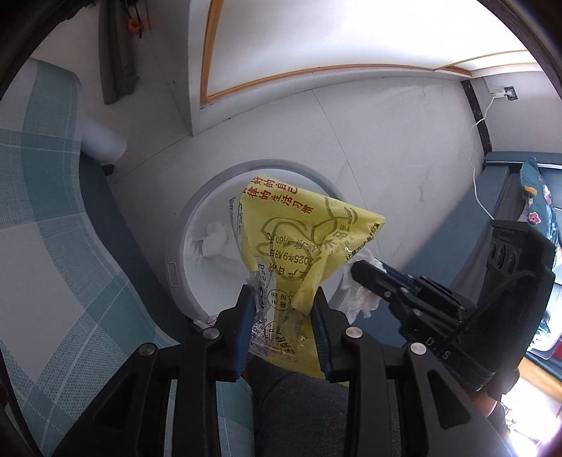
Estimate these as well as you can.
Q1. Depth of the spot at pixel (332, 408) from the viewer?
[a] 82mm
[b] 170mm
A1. b

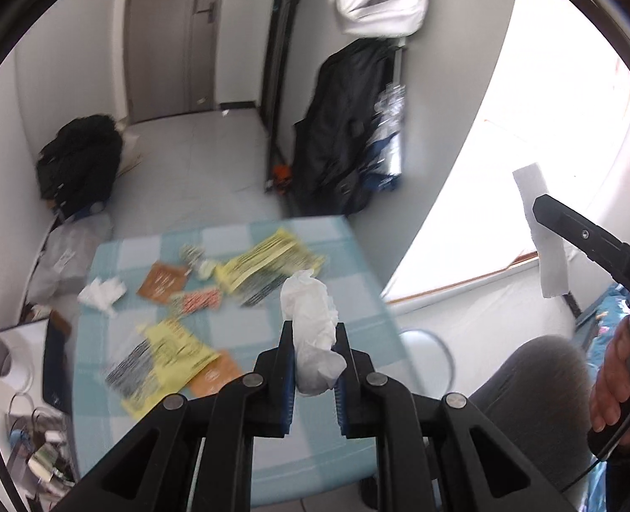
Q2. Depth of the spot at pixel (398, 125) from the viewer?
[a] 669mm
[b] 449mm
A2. b

